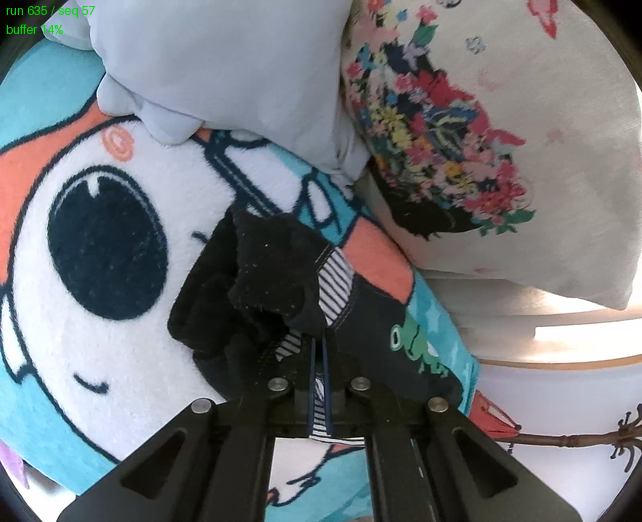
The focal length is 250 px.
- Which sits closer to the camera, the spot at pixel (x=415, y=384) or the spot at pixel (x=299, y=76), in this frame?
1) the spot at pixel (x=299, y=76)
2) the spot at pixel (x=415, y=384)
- 1) the spot at pixel (x=299, y=76)
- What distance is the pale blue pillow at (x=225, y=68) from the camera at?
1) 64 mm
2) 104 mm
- 2) 104 mm
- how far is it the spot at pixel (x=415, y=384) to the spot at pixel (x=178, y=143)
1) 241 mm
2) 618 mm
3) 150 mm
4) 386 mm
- 4) 386 mm
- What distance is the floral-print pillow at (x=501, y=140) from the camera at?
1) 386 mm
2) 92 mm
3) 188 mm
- 2) 92 mm
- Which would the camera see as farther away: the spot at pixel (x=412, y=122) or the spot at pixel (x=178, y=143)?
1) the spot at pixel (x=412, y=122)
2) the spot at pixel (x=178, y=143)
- 2) the spot at pixel (x=178, y=143)
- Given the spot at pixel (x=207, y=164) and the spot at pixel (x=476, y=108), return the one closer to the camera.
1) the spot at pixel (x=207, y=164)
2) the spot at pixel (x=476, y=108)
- 2) the spot at pixel (x=476, y=108)
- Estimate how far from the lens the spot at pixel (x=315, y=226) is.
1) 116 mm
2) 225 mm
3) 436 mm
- 2) 225 mm
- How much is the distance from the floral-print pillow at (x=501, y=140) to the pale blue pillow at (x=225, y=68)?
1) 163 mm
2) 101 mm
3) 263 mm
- 1) 163 mm
